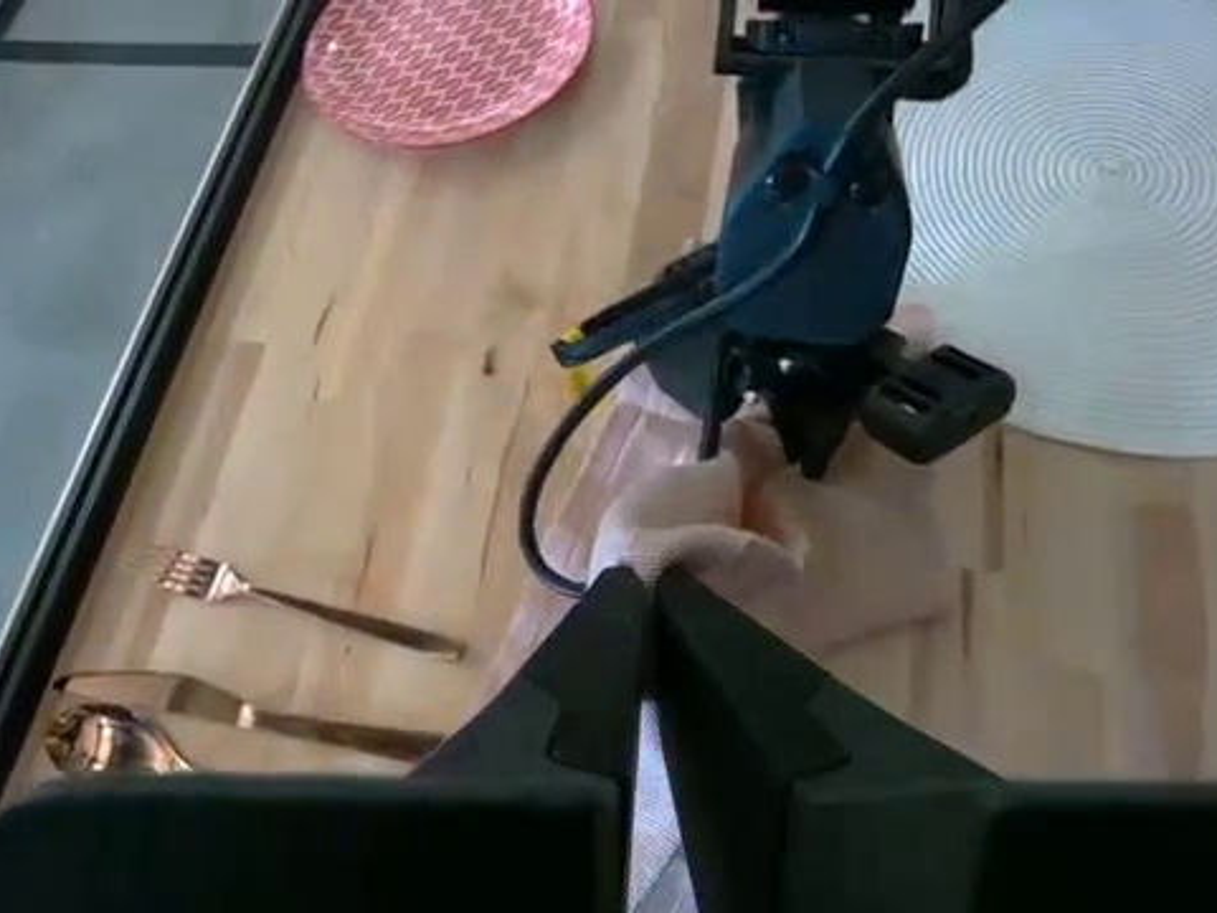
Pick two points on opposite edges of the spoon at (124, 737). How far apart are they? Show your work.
Real size ≈ 6.7 cm
Endpoints: (44, 740), (168, 736)
Size in pixels = √((168 − 44)² + (740 − 736)²) = 124 px
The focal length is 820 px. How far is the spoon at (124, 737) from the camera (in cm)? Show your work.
Depth = focal length × real size ÷ size in pixels = 820 × 6.7 ÷ 124 = 44.3 cm
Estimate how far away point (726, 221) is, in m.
0.26
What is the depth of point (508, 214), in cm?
53.9
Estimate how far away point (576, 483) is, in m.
0.45
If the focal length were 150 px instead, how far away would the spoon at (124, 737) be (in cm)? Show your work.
Depth = focal length × real size ÷ size in pixels = 150 × 6.7 ÷ 124 = 8.1 cm
